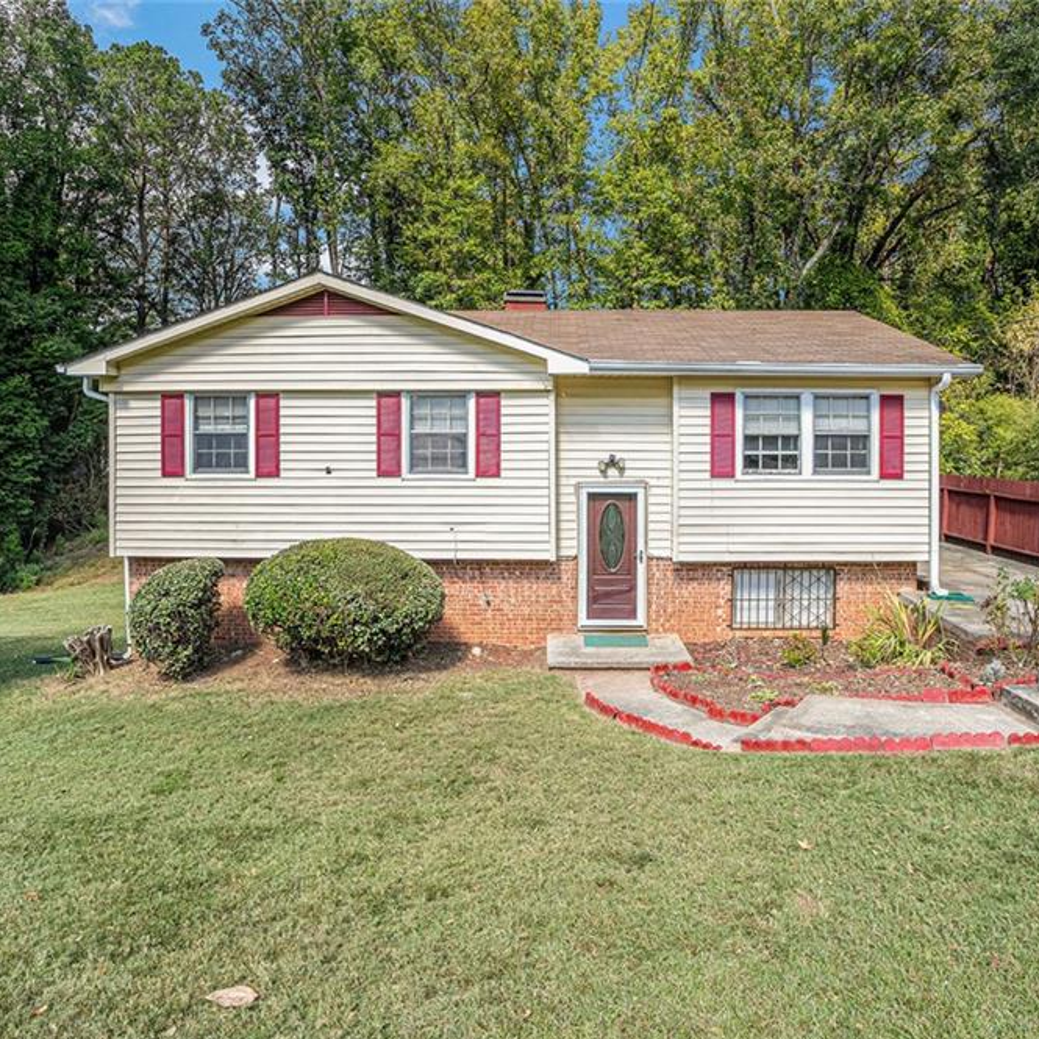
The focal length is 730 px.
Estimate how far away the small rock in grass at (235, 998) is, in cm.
325.2
